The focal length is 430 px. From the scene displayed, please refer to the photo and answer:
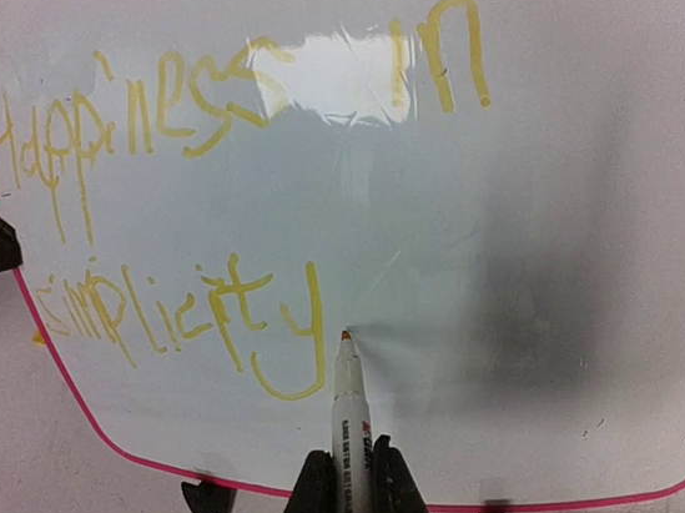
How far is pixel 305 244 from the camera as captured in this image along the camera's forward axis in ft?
0.446

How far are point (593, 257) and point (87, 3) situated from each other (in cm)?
18.8

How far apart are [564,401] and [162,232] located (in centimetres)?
15.9

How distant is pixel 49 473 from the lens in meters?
0.265

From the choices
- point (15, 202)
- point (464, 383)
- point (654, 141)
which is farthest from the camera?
point (15, 202)

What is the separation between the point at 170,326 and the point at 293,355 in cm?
5.5

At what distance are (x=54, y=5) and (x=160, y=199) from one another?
9.0cm

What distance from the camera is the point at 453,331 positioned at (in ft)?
0.446

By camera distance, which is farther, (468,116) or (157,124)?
(157,124)

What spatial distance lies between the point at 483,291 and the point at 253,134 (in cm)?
8.5

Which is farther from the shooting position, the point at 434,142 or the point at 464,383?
the point at 464,383

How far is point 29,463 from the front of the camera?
0.274 metres

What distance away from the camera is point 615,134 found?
0.100m

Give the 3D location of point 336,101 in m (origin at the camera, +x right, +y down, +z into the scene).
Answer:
(-0.002, -0.043, 0.115)

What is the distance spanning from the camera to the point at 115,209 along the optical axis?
0.150 meters

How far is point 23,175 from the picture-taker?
0.512 ft

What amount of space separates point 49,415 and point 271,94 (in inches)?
13.71

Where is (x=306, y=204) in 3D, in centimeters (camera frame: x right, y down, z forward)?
(-1.1, -1.6, 13.0)

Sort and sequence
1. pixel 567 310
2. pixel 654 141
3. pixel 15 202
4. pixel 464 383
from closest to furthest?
1. pixel 654 141
2. pixel 567 310
3. pixel 464 383
4. pixel 15 202

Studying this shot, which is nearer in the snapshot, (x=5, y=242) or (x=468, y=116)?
(x=468, y=116)

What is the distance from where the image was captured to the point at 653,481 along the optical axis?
0.481 feet

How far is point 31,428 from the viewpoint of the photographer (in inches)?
11.52

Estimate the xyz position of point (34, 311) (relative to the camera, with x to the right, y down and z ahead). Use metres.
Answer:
(-0.170, 0.031, 0.194)
